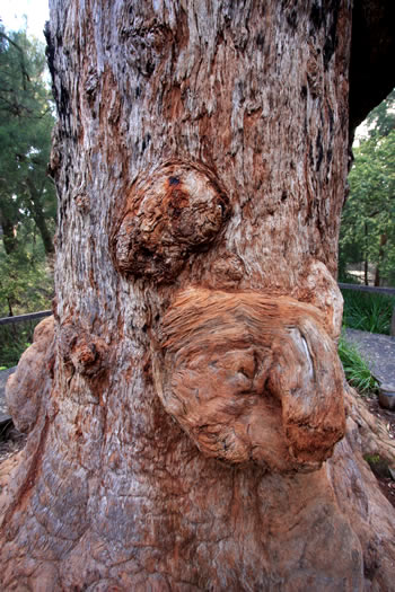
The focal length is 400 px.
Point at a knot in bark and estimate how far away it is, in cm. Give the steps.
Position in the image: (253, 379)
Edge pixels: (169, 309), (332, 447)
Size in pixels = sqrt((332 - 169)**2 + (447 - 309)**2) = 214 px
Physical size ~ 100.2 cm
Depth = focal length * physical size / size in pixels = 400 * 100.2 / 214 = 187.3 cm
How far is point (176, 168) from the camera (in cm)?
202.3
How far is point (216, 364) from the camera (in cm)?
191.2
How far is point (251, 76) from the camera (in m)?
2.050
